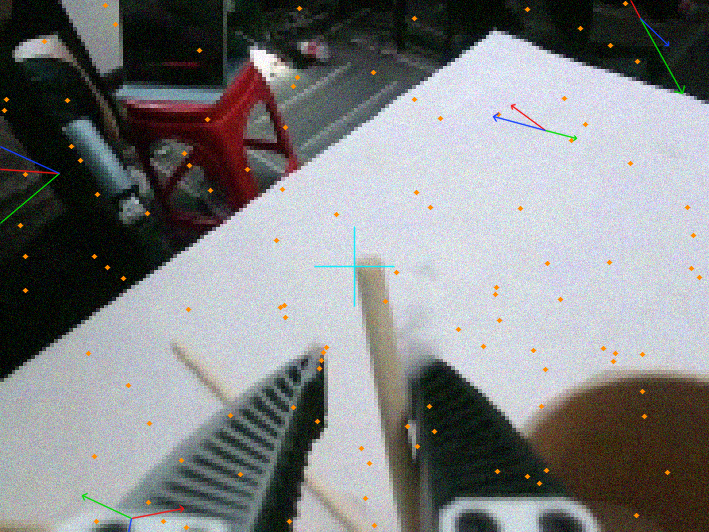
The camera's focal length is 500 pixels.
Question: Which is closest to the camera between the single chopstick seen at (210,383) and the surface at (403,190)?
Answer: the single chopstick seen at (210,383)

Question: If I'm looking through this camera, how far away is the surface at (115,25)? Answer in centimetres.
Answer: approx. 186.8 cm

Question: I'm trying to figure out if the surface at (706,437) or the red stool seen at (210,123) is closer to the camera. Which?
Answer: the surface at (706,437)

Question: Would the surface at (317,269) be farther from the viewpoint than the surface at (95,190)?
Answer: no

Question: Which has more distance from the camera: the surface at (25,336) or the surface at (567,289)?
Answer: the surface at (25,336)

